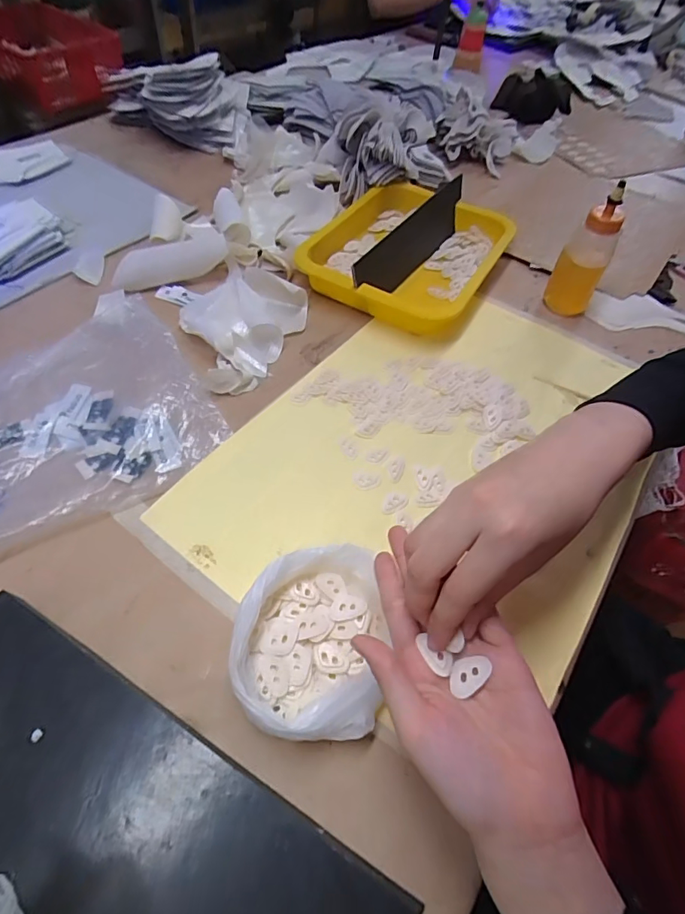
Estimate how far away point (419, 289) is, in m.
0.539
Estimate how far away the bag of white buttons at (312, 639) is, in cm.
30.6
